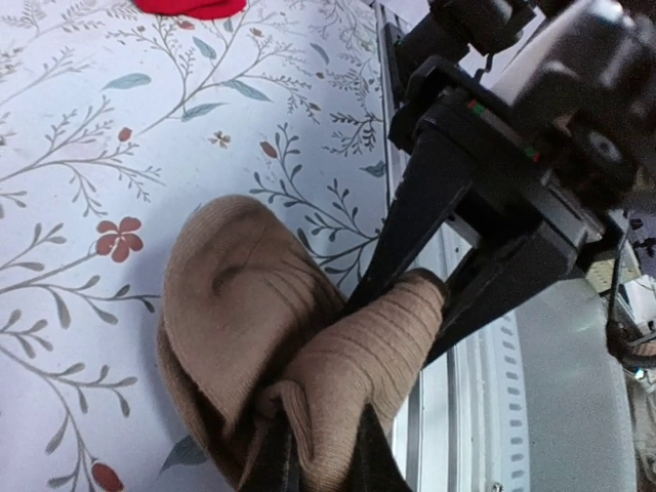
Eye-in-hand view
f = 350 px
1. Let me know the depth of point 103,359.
Somewhere near 8.6 cm.
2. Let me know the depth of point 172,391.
Somewhere near 8.6 cm.
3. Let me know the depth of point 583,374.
Somewhere near 27.8 cm.
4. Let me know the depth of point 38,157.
Somewhere near 9.7 cm.
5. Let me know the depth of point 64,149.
Somewhere near 10.5 cm.
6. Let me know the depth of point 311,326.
Somewhere near 11.9 cm.
